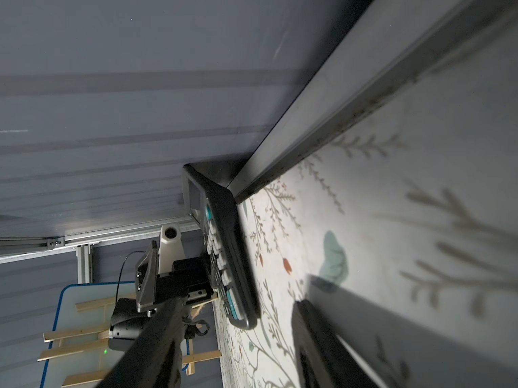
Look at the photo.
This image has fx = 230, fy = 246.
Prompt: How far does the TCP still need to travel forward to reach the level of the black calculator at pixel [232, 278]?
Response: 5.9 cm

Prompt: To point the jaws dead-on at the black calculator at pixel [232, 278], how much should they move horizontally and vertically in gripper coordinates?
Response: left 0.6 cm and down 4.7 cm

